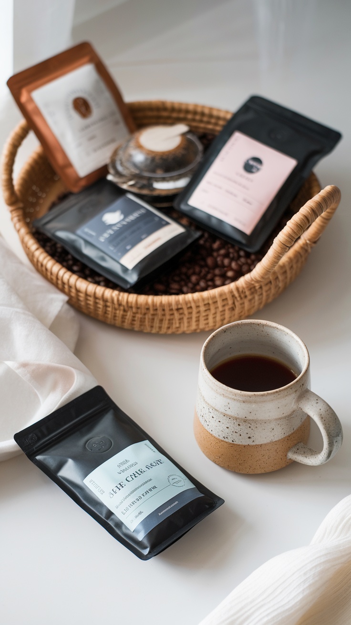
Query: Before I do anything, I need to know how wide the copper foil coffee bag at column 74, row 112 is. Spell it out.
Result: Ten centimetres.
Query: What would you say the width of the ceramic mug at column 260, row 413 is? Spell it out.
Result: Eleven centimetres.
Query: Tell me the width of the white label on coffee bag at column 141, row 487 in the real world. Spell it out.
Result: Seven centimetres.
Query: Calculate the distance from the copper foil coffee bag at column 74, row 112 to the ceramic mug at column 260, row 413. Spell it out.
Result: Forty-three centimetres.
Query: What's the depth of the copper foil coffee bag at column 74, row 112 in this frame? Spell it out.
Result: Ninety-five centimetres.
